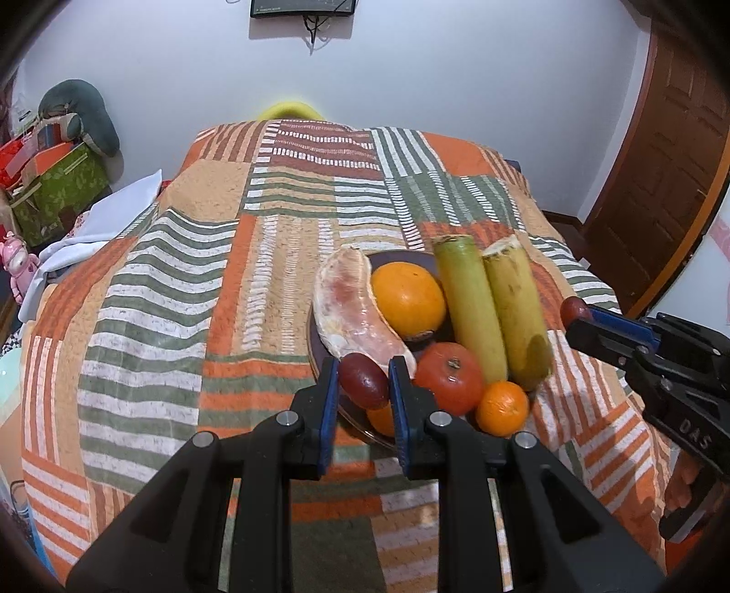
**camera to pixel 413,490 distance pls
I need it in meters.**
0.143 m

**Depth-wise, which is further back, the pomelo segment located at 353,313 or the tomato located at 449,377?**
the pomelo segment

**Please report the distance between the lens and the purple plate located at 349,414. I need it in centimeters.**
15.3 cm

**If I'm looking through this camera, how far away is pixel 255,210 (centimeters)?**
31.3 cm

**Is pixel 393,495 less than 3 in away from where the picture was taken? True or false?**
false

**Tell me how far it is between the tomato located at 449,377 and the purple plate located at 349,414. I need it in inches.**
2.4 in

